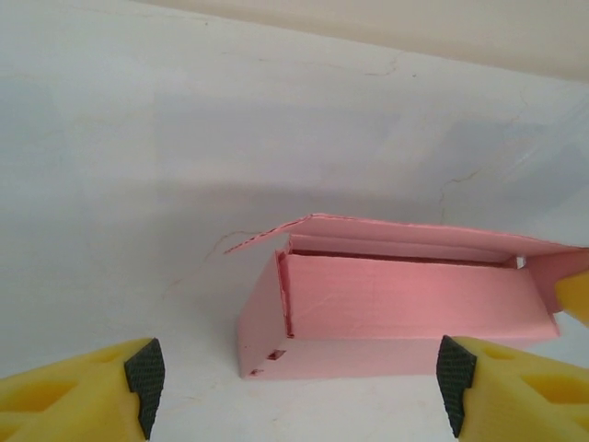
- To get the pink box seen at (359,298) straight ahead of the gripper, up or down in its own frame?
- down
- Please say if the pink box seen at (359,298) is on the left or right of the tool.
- right
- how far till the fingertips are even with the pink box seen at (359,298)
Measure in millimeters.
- 64 millimeters
